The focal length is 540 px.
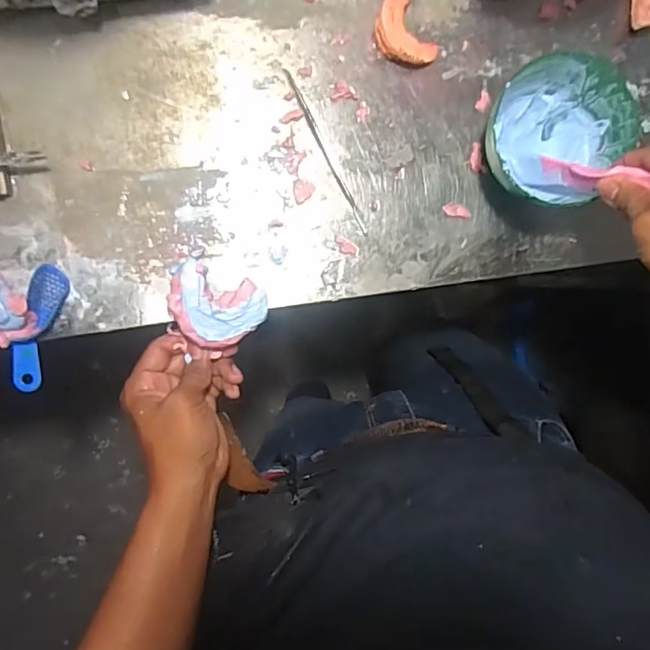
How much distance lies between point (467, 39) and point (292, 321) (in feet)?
2.803

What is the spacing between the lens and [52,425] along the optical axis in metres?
1.293

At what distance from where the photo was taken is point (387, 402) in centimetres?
55.4

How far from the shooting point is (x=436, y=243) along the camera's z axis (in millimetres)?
509

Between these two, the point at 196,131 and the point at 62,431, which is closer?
the point at 196,131

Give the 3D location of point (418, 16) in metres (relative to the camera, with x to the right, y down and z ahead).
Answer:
(0.084, -0.277, 0.488)

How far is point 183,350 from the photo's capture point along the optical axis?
0.453 metres

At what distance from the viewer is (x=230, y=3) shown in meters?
0.467

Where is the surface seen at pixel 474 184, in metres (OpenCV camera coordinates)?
(0.140, -0.131, 0.509)

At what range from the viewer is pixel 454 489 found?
359mm

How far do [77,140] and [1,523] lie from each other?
1.168m

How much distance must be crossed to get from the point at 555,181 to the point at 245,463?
14.40 inches

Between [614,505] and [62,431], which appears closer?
[614,505]

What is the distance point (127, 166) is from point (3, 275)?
0.138 m

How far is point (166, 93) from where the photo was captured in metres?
0.466

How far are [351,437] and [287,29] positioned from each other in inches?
14.52

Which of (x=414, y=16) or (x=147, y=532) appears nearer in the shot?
(x=147, y=532)

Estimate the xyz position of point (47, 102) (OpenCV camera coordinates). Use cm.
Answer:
(-23.2, -18.6, 45.5)

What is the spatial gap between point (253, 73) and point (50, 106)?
0.173 m

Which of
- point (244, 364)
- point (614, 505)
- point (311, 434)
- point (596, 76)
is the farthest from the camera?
point (244, 364)

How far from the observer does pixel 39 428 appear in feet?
4.227

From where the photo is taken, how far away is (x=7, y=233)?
0.455 metres

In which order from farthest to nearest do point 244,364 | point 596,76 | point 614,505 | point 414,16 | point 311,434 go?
point 244,364 > point 311,434 > point 414,16 > point 596,76 > point 614,505
